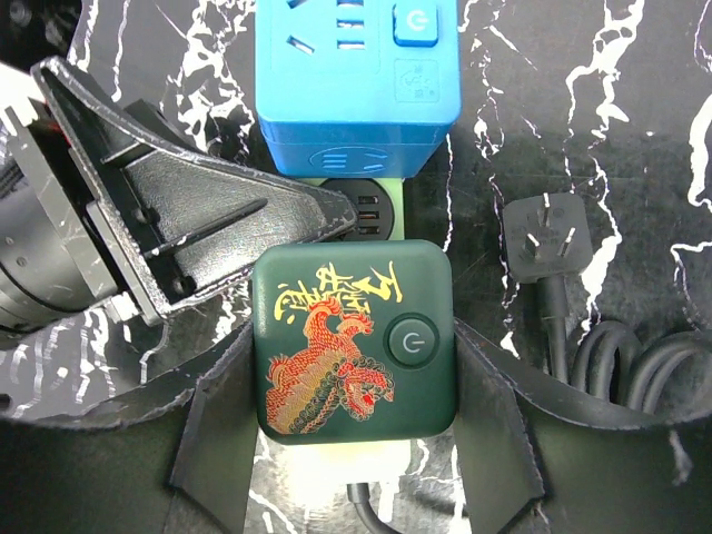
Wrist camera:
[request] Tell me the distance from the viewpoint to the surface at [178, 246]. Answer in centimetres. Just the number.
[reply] 16.5
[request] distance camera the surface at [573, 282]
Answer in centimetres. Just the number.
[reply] 19.9
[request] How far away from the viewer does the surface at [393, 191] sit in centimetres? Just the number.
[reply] 17.4
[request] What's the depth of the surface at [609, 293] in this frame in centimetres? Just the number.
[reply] 19.5
